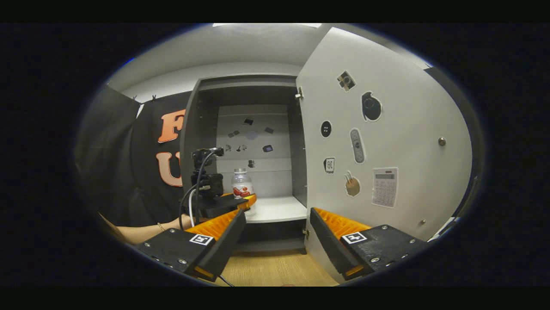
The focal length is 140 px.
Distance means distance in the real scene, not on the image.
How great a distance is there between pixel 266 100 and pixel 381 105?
0.565 metres

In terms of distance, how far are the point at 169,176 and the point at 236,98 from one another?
2.356 feet

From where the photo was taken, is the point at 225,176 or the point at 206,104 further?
the point at 225,176

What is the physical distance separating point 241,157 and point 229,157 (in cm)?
6.2

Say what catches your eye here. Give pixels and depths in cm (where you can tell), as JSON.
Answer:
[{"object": "bottle", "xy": [242, 186], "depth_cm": 40.4}, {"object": "wooden tabletop", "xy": [275, 269]}, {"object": "cabinet door", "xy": [399, 112]}]

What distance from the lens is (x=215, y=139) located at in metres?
0.619

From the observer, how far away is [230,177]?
65.5 centimetres

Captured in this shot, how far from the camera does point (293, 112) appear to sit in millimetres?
544

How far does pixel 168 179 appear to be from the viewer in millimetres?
706

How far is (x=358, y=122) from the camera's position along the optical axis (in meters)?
0.153

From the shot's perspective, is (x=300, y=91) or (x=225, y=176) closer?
(x=300, y=91)

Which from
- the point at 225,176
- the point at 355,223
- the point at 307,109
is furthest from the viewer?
the point at 225,176

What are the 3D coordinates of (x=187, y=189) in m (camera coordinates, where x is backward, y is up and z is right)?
(-0.344, -0.108, -0.268)

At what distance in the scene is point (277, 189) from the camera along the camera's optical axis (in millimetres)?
685

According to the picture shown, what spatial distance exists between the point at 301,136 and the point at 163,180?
0.940 metres

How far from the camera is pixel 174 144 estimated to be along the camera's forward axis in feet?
2.336

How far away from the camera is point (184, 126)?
325mm

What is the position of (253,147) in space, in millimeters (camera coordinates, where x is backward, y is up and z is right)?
(-667, 59, -112)
